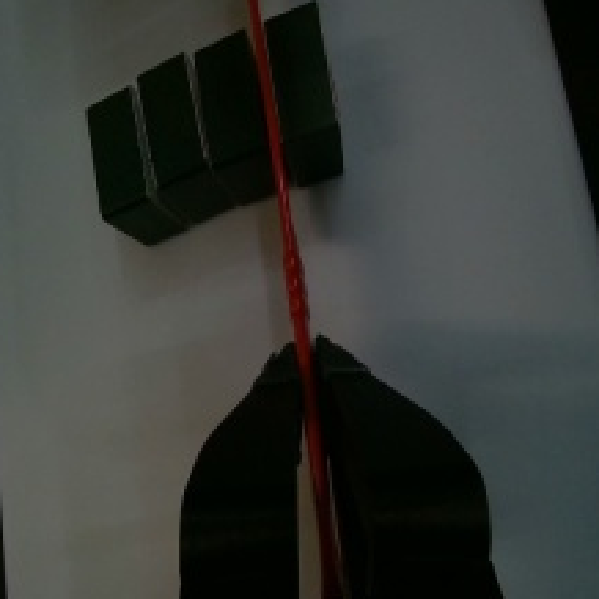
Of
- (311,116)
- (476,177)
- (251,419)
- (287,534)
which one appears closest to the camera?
(287,534)

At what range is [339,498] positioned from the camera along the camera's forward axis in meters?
0.108

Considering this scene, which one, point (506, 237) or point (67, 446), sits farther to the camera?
point (67, 446)

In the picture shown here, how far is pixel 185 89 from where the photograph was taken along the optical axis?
15.9 centimetres

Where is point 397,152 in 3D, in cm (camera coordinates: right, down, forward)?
(4.1, -4.6, 18.2)

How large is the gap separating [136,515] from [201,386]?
5.4cm

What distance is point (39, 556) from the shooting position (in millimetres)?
201

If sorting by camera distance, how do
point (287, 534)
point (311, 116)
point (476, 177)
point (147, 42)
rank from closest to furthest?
point (287, 534)
point (311, 116)
point (476, 177)
point (147, 42)

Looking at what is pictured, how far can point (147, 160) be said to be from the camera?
0.161 m

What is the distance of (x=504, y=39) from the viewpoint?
0.177m

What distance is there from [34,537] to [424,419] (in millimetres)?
203

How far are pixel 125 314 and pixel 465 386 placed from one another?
153mm

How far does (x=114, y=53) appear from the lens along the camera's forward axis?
0.215 m

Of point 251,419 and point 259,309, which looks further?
point 259,309

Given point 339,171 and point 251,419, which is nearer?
point 251,419

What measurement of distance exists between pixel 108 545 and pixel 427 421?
0.167 meters

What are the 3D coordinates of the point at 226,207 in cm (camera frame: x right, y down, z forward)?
(-3.1, -2.9, 18.5)

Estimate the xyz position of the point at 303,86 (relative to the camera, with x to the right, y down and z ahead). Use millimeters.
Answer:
(1, -55, 150)

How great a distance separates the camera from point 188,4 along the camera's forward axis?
0.207 meters

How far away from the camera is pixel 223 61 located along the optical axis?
0.157 meters

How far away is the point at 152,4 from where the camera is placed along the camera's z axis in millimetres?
212

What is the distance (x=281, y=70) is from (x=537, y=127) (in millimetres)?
102

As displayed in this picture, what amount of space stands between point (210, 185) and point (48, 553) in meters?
0.155
